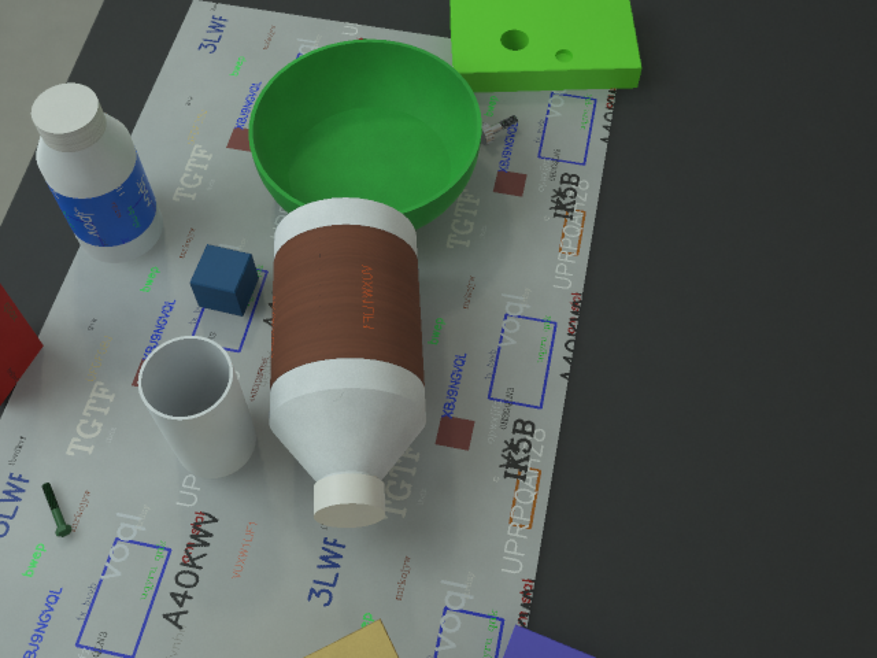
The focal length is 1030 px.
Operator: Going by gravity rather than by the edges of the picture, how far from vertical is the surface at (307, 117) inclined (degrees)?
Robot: 39 degrees
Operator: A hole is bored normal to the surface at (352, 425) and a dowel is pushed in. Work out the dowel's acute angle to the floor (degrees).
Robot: 52 degrees
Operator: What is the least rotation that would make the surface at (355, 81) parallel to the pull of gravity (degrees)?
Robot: 27 degrees
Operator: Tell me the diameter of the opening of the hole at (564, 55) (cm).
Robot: 1 centimeter
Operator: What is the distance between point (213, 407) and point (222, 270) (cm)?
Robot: 10 centimeters
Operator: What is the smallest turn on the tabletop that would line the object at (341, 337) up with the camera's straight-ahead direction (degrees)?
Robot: 3 degrees
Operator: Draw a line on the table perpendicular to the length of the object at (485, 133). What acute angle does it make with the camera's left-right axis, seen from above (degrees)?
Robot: 59 degrees
